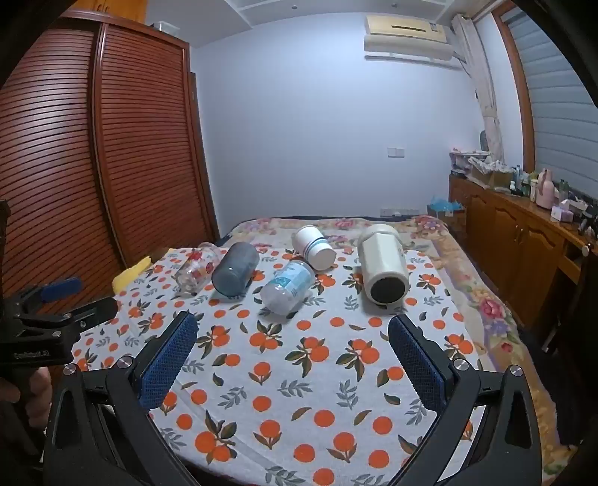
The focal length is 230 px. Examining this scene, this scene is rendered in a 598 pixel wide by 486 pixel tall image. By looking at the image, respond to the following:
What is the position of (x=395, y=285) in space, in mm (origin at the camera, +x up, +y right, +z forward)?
(-55, 153, 315)

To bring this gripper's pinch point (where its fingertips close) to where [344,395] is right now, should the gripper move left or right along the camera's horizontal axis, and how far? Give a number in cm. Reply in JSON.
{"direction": "right", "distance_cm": 5.6}

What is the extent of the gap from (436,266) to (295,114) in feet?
6.022

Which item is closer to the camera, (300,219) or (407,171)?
(300,219)

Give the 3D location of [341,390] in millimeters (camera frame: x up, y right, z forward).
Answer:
(-158, 54, 218)

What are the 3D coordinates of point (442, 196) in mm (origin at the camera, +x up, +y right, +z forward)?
(534, 1537, 1963)

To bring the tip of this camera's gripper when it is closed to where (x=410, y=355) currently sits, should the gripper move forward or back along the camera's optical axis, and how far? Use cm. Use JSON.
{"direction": "back", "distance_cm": 4.6}

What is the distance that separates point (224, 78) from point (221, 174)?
3.604 ft

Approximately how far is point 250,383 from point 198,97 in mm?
2732

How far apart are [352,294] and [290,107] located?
2108mm

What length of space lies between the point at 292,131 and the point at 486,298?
205.3 centimetres

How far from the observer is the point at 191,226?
1.296m

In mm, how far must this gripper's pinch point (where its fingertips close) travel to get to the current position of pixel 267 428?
158

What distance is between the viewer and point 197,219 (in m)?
1.355

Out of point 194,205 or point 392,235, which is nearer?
point 392,235

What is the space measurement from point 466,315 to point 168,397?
824mm

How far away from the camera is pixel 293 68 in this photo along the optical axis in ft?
5.668

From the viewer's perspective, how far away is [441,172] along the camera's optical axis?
6.122 ft

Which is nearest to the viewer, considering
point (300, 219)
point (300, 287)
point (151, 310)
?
point (300, 287)

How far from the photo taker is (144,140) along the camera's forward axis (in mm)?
860

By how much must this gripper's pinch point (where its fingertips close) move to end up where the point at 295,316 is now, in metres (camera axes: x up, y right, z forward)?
(-0.068, 0.003, 0.216)

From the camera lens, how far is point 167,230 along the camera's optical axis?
108.6cm

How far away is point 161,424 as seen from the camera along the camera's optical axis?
0.172 m

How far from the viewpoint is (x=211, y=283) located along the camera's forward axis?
0.445m

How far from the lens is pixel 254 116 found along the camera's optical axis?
2017 millimetres

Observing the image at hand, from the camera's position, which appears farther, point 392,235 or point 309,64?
point 309,64

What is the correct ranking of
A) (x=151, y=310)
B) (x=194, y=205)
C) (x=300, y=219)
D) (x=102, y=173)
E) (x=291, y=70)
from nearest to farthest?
(x=151, y=310)
(x=102, y=173)
(x=194, y=205)
(x=300, y=219)
(x=291, y=70)
